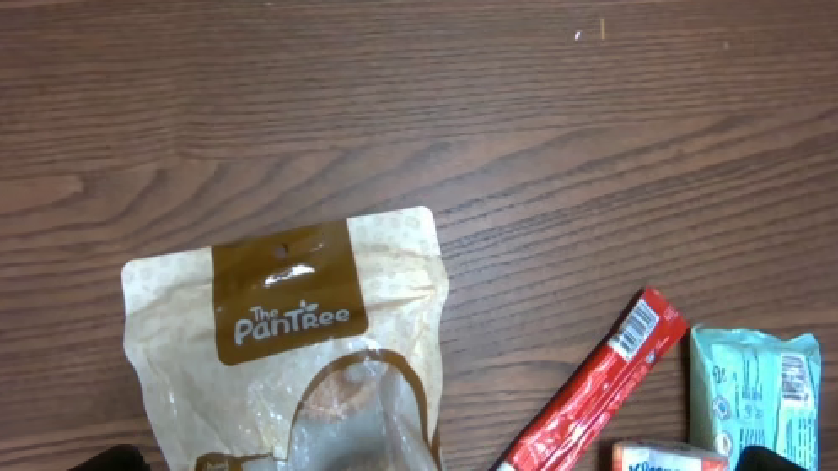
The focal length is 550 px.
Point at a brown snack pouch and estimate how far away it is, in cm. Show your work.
Location: (282, 338)
Edges: (146, 409), (439, 396)
Span in pixels = sqrt((439 - 146)**2 + (409 - 396)**2) = 293 px
Real span ~ 14.1 cm
Depth = focal length * real span / span in pixels = 550 * 14.1 / 293 = 26.5 cm
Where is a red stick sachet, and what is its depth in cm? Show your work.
Location: (548, 449)
Edges: (555, 399), (598, 434)
Span in pixels = sqrt((598 - 555)**2 + (434 - 399)**2) = 55 px
Real span ~ 3.0 cm
Depth = focal length * real span / span in pixels = 550 * 3.0 / 55 = 30.0 cm
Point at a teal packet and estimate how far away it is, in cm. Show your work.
Location: (754, 377)
Edges: (690, 401), (818, 401)
Span in pixels = 818 - 690 = 128 px
Real span ~ 7.3 cm
Depth = focal length * real span / span in pixels = 550 * 7.3 / 128 = 31.4 cm
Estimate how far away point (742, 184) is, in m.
0.326
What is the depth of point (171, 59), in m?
0.283
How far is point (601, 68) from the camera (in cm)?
31.9
